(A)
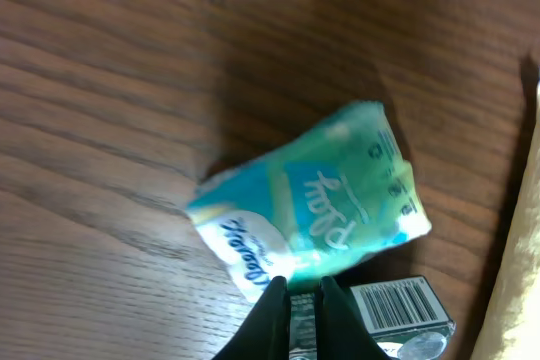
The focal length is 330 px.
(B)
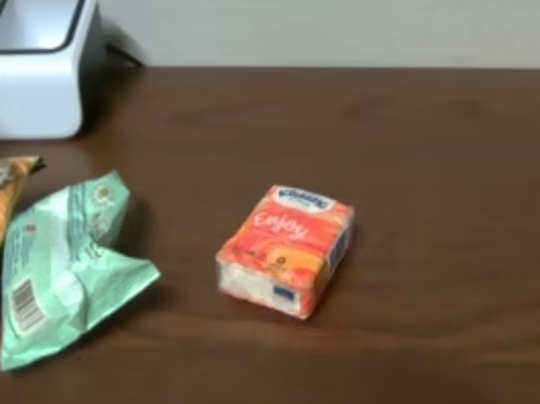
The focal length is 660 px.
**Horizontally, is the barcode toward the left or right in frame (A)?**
right

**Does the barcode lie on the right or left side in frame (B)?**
left

